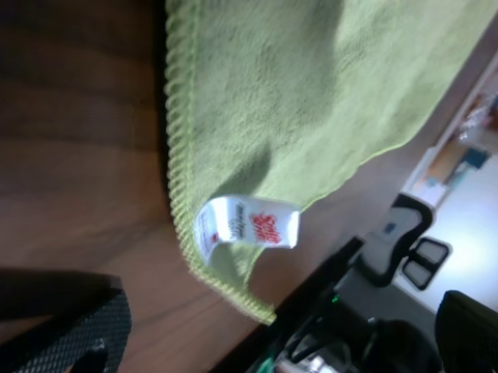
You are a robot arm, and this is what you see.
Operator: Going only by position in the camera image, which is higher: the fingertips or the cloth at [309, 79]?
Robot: the cloth at [309, 79]
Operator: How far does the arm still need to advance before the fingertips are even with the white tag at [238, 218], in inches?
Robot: 0.8 in
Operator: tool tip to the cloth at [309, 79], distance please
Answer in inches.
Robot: 2.9 in
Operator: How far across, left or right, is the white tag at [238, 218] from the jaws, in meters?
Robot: 0.012 m to the left
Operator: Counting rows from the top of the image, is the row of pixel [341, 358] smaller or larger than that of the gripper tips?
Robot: larger
